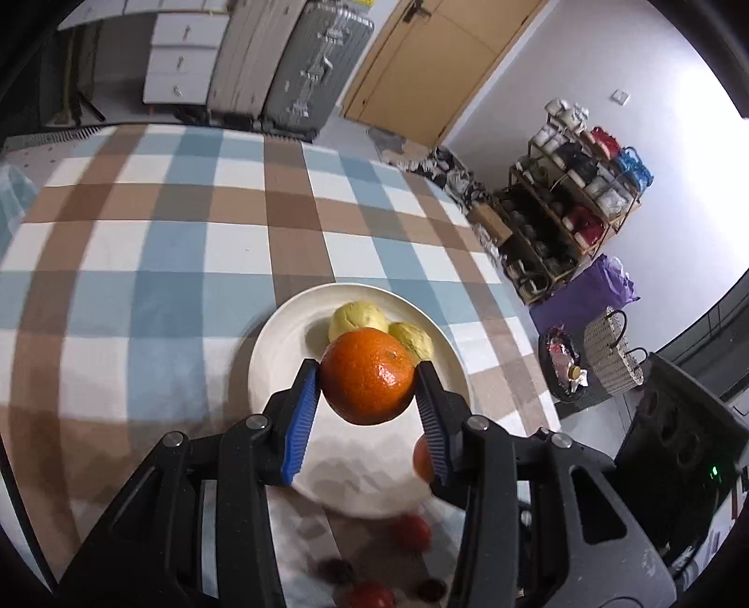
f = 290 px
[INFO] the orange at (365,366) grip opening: 3.6 centimetres
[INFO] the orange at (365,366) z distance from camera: 10.0 centimetres
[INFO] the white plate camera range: 19.0 centimetres
